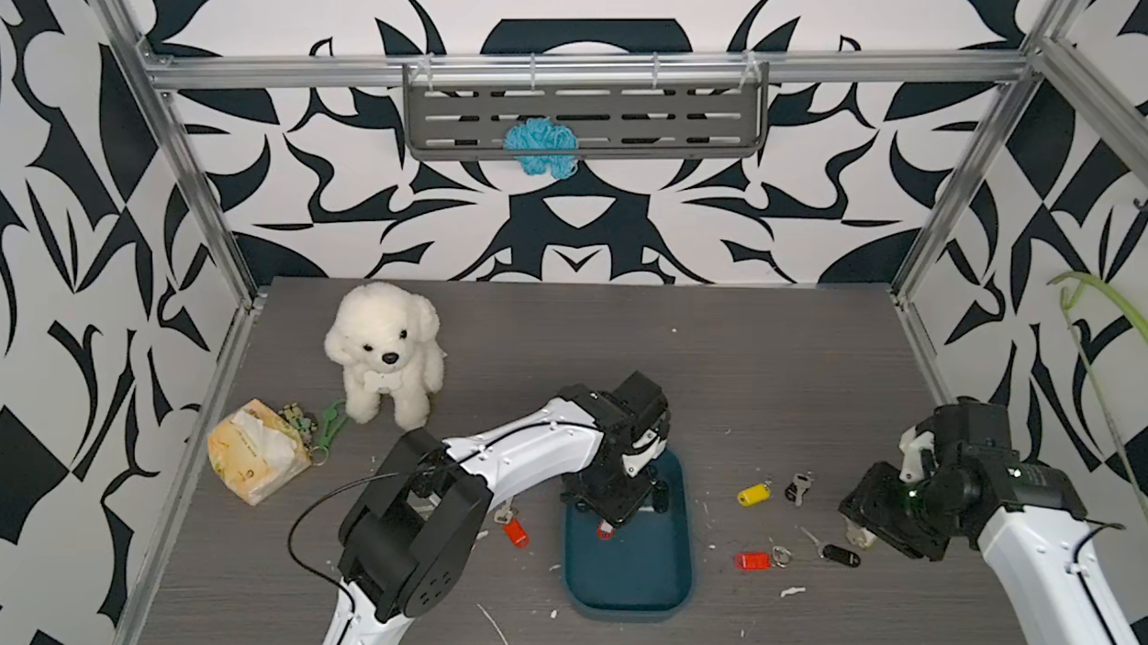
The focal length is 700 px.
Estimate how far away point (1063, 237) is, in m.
0.90
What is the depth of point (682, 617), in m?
0.87
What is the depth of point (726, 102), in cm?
99.0
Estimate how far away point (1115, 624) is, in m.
0.46
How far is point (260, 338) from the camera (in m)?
1.20
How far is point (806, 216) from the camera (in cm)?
116.3
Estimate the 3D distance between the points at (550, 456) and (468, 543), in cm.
12.1
